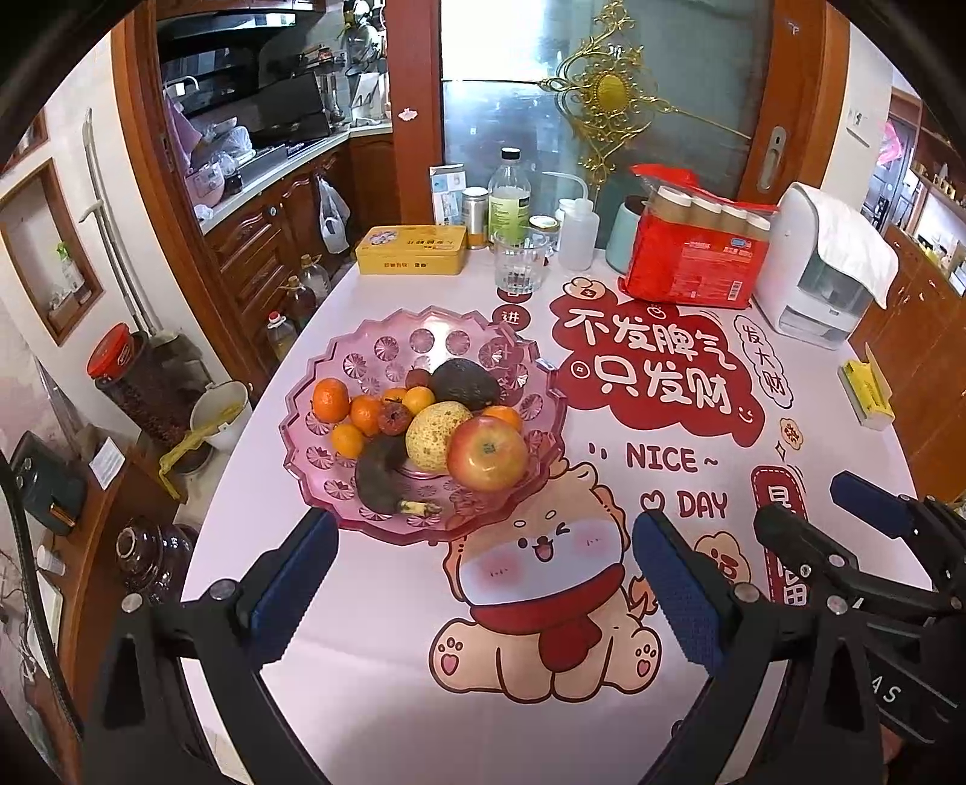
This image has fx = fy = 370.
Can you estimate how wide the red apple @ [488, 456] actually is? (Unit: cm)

roughly 6.5 centimeters

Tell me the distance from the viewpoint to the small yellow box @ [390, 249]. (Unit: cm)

roughly 56.6 centimeters

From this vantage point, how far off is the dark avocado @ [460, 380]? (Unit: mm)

roughly 366 millimeters

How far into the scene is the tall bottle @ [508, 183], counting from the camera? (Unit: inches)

roughly 21.1 inches

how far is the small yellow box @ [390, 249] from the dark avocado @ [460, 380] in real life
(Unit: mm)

roughly 336 millimeters

